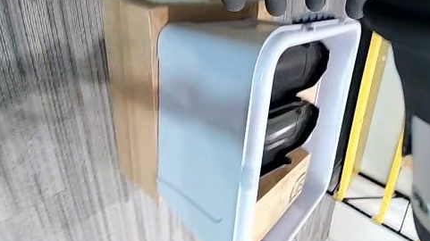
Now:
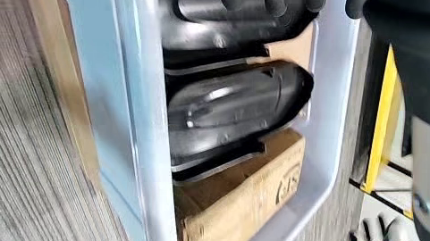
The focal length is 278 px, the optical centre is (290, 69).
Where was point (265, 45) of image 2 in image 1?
[297, 94]
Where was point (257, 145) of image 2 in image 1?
[285, 159]
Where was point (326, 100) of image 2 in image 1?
[326, 125]
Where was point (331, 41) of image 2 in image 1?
[332, 84]
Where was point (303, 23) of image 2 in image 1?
[316, 74]
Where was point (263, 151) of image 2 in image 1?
[290, 162]
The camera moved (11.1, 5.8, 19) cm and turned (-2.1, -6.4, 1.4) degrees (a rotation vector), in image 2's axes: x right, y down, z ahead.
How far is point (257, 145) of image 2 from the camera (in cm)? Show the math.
In image 1: (285, 159)
Lens distortion: small
Without the rotation = (285, 159) rotated by (2.1, 6.4, -1.4) degrees = (318, 148)
Shift in x = 318 - 257 = 61 px
Pixels from centre = 318 - 290 = 28 px
Depth = (focal length * move right - pixels from centre * move ahead) / shift = (278 * 11.1 - 28 * 19) / 61 = (3085.8 - 532) / 61 = 2553.8 / 61 = 41.9 cm
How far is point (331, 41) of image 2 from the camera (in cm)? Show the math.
In image 1: (332, 84)
Lens distortion: small
Without the rotation = (332, 84) rotated by (2.1, 6.4, -1.4) degrees = (365, 73)
Shift in x = 365 - 331 = 34 px
Pixels from centre = 365 - 290 = 75 px
Depth = (focal length * move right - pixels from centre * move ahead) / shift = (278 * 11.1 - 75 * 19) / 34 = (3085.8 - 1425) / 34 = 1660.8 / 34 = 48.8 cm
